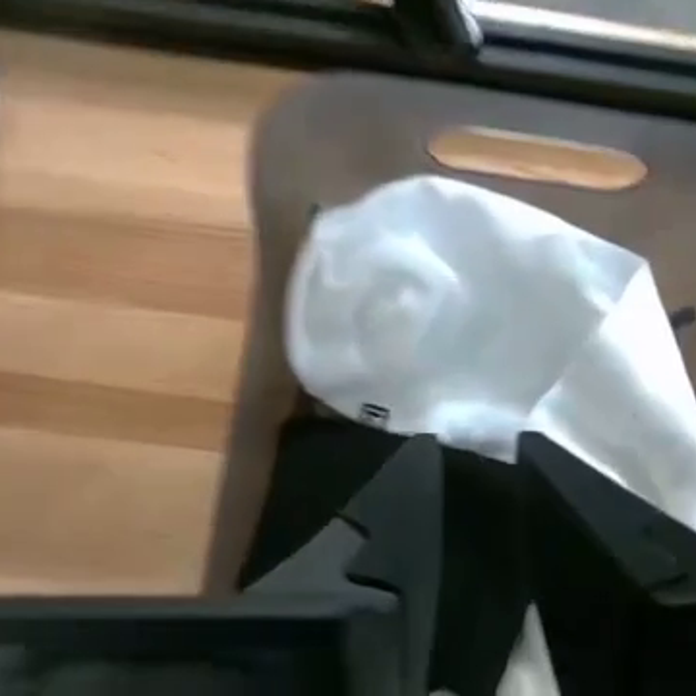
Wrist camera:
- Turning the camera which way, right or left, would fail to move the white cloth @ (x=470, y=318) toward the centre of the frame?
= left
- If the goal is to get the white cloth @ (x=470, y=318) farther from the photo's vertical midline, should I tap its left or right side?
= left
